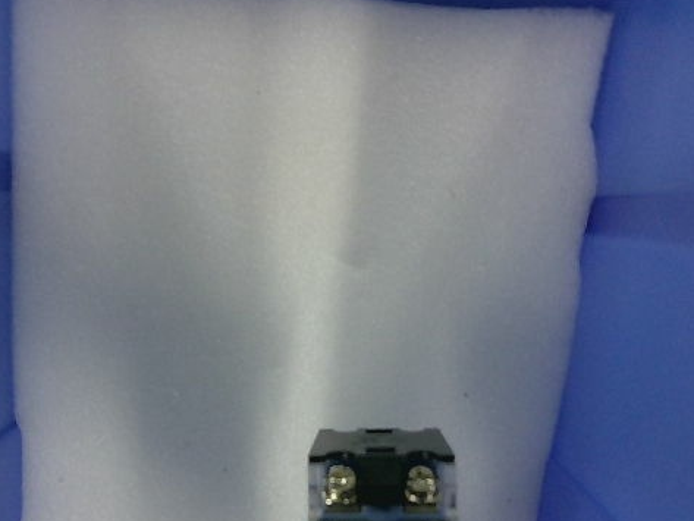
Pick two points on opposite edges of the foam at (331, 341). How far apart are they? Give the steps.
Physical size ≈ 18.6 cm
Edge pixels: (16, 341), (568, 341)
Apparent size = 568 − 16 = 552 px
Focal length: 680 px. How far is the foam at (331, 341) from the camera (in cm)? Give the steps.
Distance from the camera = focal length × physical size ÷ apparent size = 680 × 18.6 ÷ 552 = 22.9 cm
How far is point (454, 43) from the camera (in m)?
0.214
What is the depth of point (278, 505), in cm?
24.2
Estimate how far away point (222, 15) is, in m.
0.210
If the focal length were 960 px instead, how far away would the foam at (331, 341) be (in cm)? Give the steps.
Distance from the camera = focal length × physical size ÷ apparent size = 960 × 18.6 ÷ 552 = 32.3 cm
